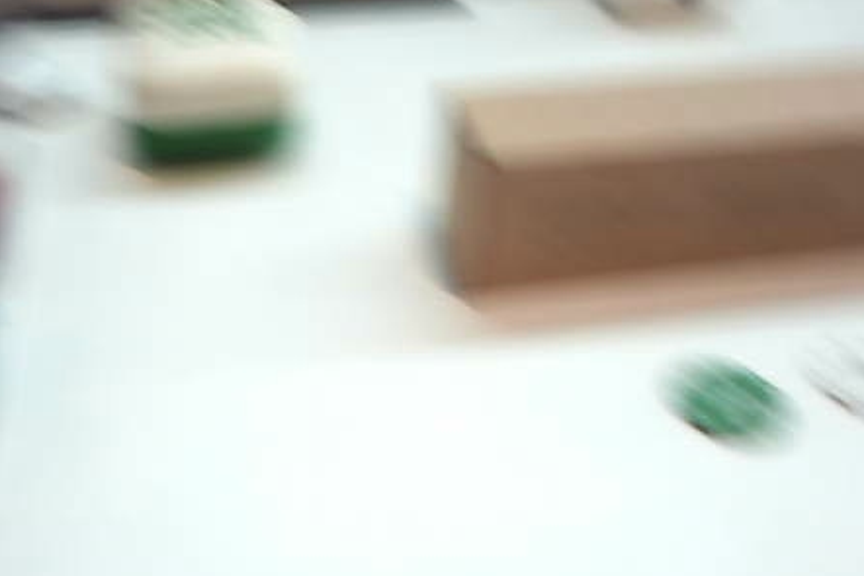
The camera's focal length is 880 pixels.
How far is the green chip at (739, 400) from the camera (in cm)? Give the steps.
True span ~ 4.0 cm
Edge pixels: (673, 400), (786, 400)
Span in pixels = 786 - 673 = 113 px
Depth = focal length * true span / span in pixels = 880 * 4.0 / 113 = 31.2 cm
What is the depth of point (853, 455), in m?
0.295
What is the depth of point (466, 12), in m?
0.589
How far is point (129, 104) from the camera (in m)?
0.412
